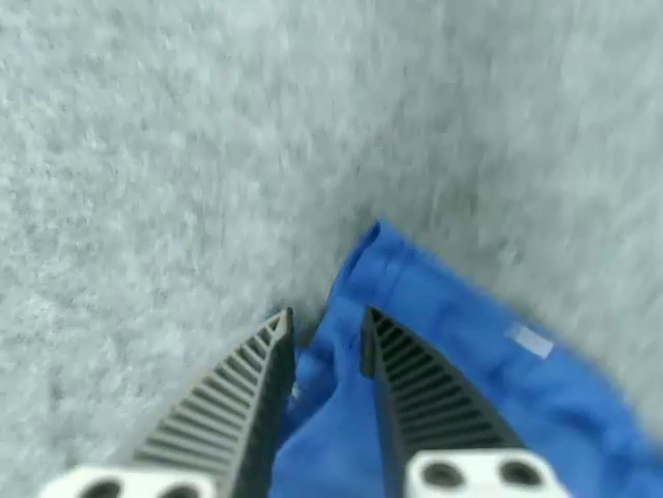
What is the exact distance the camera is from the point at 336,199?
0.194 metres

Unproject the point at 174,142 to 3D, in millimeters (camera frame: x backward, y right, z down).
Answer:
(-187, -62, -43)

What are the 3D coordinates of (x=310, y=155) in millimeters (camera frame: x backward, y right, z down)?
(-193, -8, -39)

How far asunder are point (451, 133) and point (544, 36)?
5.9cm

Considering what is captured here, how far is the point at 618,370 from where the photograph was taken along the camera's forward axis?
210 millimetres

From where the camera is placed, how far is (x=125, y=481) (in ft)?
0.234

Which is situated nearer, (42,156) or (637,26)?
(42,156)

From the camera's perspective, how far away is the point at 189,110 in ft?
0.615

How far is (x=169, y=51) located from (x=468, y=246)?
0.146 metres

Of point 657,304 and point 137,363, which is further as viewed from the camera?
point 657,304

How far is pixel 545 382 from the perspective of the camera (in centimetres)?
20.3

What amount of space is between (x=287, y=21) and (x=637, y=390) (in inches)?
8.72

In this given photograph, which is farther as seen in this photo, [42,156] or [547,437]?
[547,437]

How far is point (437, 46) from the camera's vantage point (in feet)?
0.649

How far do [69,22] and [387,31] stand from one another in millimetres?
126

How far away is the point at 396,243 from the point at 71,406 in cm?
14.5

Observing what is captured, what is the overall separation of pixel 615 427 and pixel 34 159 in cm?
26.7

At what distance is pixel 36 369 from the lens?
0.605ft

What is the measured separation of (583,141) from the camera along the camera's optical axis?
0.205 metres

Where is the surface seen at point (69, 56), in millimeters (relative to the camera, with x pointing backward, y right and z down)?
(-183, -101, -75)

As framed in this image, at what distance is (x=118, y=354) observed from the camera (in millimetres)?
187
